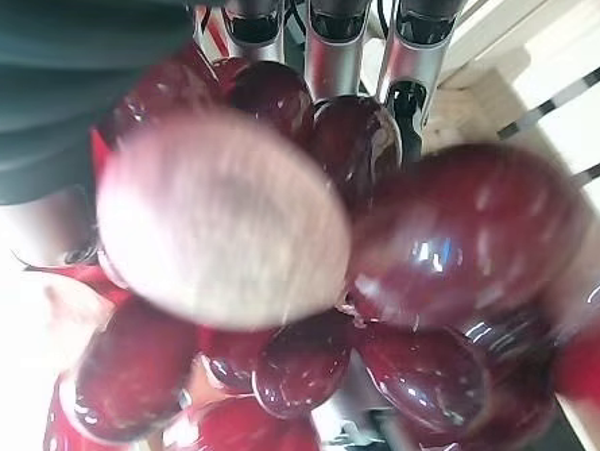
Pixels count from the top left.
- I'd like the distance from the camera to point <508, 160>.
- 8.1 centimeters.
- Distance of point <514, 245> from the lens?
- 8.2 centimeters.
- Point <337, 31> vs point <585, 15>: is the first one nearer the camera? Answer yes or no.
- Yes.
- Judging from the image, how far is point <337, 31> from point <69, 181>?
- 9.1 centimeters.
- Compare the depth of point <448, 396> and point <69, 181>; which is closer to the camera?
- Point <69, 181>.
